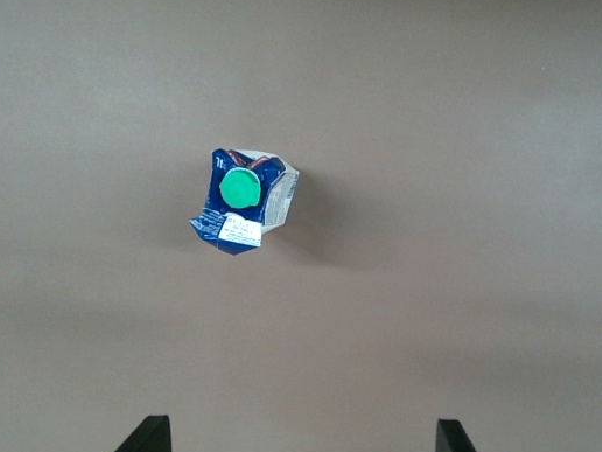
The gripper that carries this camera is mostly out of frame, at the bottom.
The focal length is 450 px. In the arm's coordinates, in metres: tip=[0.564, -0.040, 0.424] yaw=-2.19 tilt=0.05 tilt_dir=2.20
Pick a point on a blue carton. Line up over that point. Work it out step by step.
Blue carton: at (253, 182)
Spot straight below the gripper: (331, 258)
Error right in the picture: about -0.060 m
Error up in the picture: about 0.095 m
Picture right, in the arm's axes = (cos(yaw), sin(yaw)) = (cos(-2.19), sin(-2.19)) = (-0.580, -0.814)
Picture up, in the arm's axes = (-sin(yaw), cos(yaw)) = (0.814, -0.580)
Move = error right * picture right + error up * picture up = -0.060 * (-0.580, -0.814) + 0.095 * (0.814, -0.580) = (0.112, -0.006) m
Goal = tip + move = (0.564, -0.040) + (0.112, -0.006) = (0.676, -0.046) m
Length of the move = sqrt(0.112^2 + (-0.006)^2) = 0.112 m
Lined up before moving (within 0.02 m)? 0.112 >= 0.02, so no
